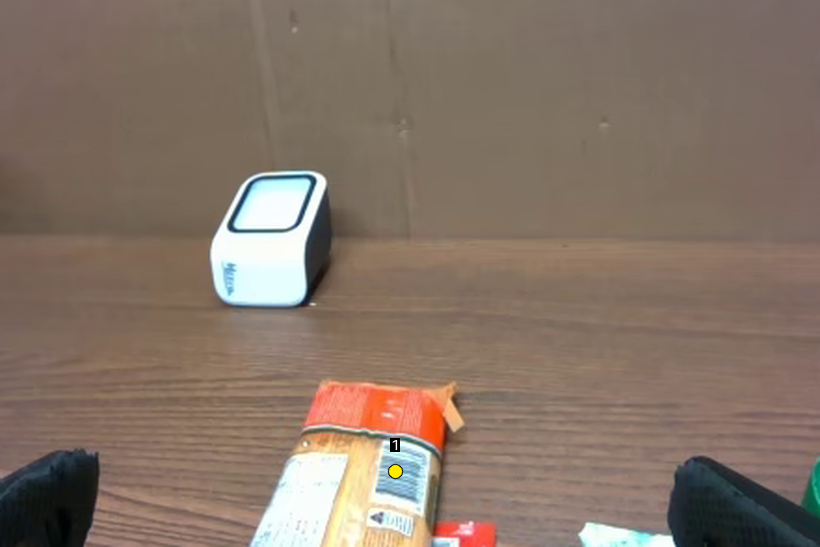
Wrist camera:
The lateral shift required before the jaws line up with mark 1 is 0.4 cm right.
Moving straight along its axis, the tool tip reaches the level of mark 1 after 16.6 cm.
